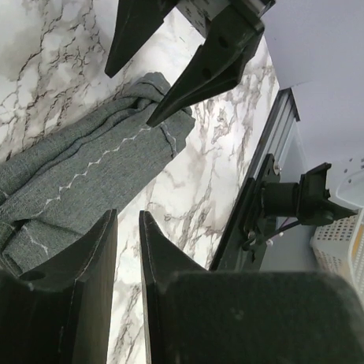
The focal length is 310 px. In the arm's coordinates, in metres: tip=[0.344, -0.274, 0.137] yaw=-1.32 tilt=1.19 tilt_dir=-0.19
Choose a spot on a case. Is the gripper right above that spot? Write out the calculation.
Case: at (84, 171)
Going straight down, the gripper lands at: (40, 217)
Gap right in the picture ~ 0.048 m
Gap up in the picture ~ 0.037 m
Picture right, in the arm's axes = (cos(yaw), sin(yaw)) = (cos(-1.32), sin(-1.32)) = (0.248, -0.969)
Picture up, in the arm's axes = (-sin(yaw), cos(yaw)) = (0.969, 0.248)
Move = gap right * picture right + gap up * picture up = 0.048 * (0.248, -0.969) + 0.037 * (0.969, 0.248) = (0.048, -0.037) m
Target = tip + move = (0.344, -0.274) + (0.048, -0.037) = (0.392, -0.311) m
Distance to move = sqrt(0.048**2 + (-0.037)**2) = 0.061 m
Lined up (within 0.02 m)? 0.061 >= 0.02, so no
